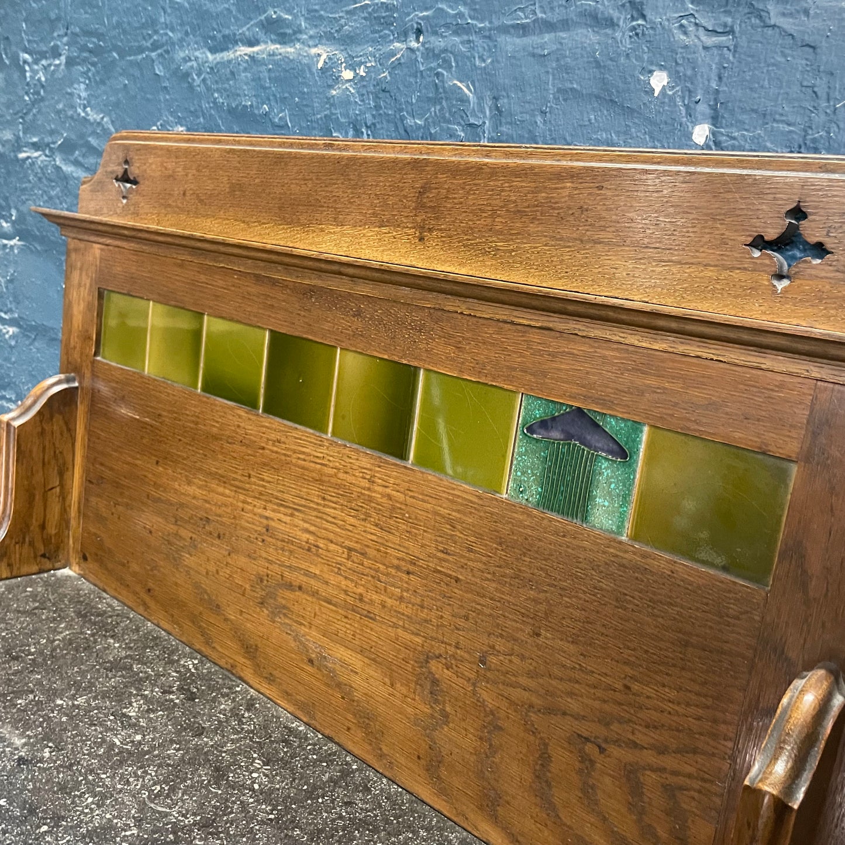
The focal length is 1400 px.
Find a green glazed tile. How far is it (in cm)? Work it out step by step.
Pixel: (710, 503)
Edges: (640, 471), (780, 535)
Span in the image = √((780 - 640)² + (535 - 471)²) = 154 px
Real span ≈ 12.3 cm
Distance from the camera = focal length · real span / span in the image = 1400 · 12.3 / 154 = 111.8 cm
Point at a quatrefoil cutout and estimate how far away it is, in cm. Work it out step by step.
Pixel: (788, 248)
Edges: (772, 283), (806, 212)
Span in the image = √((806 - 772)² + (283 - 212)²) = 79 px
Real span ≈ 6.1 cm
Distance from the camera = focal length · real span / span in the image = 1400 · 6.1 / 79 = 108.1 cm
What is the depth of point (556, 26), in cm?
150.9
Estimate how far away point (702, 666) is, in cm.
112.6
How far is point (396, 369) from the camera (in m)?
1.33
